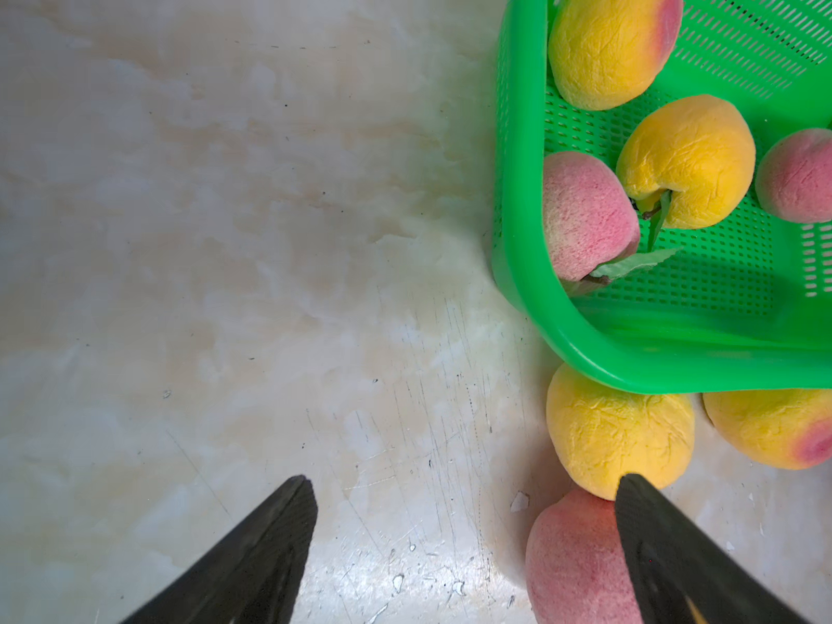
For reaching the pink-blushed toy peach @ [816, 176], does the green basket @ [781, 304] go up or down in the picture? up
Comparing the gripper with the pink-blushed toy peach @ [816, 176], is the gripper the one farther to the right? nope
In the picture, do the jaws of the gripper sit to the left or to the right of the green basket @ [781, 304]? left
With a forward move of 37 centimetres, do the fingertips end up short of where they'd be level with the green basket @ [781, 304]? nope
